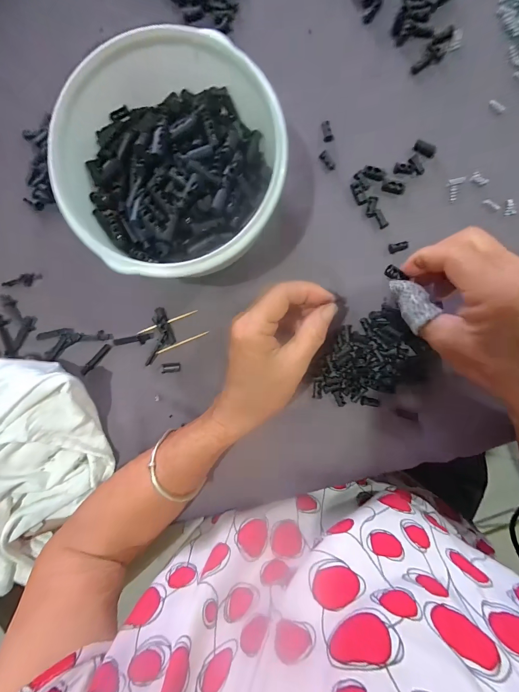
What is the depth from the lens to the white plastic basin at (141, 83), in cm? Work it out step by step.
Edges: (167, 24), (167, 279)
Physical size across the line of sight ≈ 20.2 cm
Apparent size = 279 - 24 = 255 px
Focal length ≈ 300 px
Depth = focal length · physical size / apparent size = 300 · 20.2 / 255 = 23.8 cm
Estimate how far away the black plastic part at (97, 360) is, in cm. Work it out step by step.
Edges: (110, 344), (81, 374)
Physical size across the line of sight ≈ 4.0 cm
Apparent size = √((110 - 81)² + (374 - 344)²) = 42 px
Depth = focal length · physical size / apparent size = 300 · 4.0 / 42 = 28.6 cm
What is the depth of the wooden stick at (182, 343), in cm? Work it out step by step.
Edges: (156, 352), (208, 332)
Physical size across the line of sight ≈ 5.3 cm
Apparent size = √((208 - 156)² + (352 - 332)²) = 56 px
Depth = focal length · physical size / apparent size = 300 · 5.3 / 56 = 28.4 cm
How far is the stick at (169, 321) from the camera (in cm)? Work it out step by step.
Edges: (137, 333), (197, 311)
Physical size across the line of sight ≈ 6.0 cm
Apparent size = √((197 - 137)² + (333 - 311)²) = 64 px
Depth = focal length · physical size / apparent size = 300 · 6.0 / 64 = 28.1 cm
